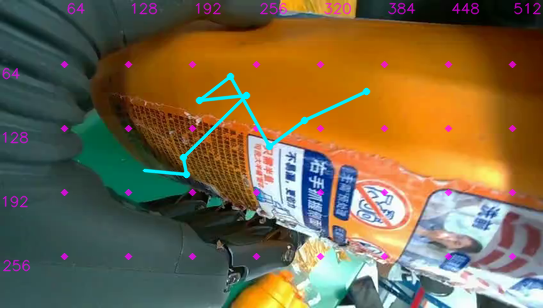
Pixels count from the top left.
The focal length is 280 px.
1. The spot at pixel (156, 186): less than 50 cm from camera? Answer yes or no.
yes
